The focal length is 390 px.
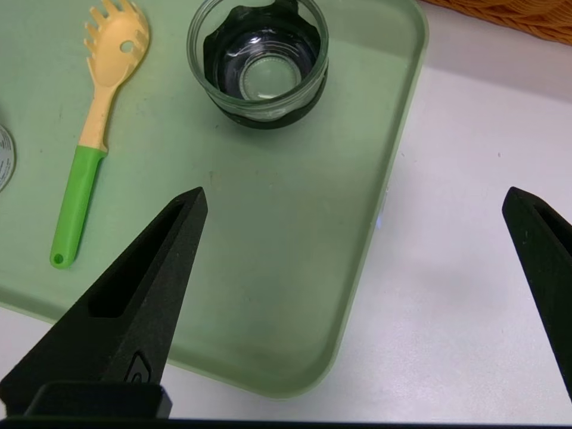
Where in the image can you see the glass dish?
(260, 66)

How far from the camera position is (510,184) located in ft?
0.769

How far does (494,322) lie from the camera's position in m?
0.224

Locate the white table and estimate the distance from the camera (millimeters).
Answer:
[472,238], 232 millimeters

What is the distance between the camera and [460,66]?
0.249 meters

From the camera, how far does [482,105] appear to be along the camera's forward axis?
0.800ft

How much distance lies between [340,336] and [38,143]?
9.17 inches

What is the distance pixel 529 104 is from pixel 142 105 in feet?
0.840

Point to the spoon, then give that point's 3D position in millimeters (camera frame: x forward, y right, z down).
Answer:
(99, 113), at (253, -116, -63)

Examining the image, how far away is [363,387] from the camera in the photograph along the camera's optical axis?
0.227m

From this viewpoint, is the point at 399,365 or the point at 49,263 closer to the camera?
the point at 399,365

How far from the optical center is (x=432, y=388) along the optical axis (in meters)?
0.222

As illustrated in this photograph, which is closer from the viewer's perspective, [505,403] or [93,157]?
[505,403]

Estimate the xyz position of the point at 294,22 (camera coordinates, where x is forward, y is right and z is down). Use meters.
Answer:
(0.230, 0.006, -0.114)

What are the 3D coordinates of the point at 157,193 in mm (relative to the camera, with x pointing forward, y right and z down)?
(256, -81, -13)

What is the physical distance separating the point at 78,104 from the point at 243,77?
0.370 ft

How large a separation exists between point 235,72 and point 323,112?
0.203 feet

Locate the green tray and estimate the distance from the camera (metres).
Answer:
(305, 250), 0.241 metres

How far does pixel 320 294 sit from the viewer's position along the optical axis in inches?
9.30

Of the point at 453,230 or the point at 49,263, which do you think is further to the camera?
the point at 49,263

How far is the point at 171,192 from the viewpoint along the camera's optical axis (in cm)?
25.5
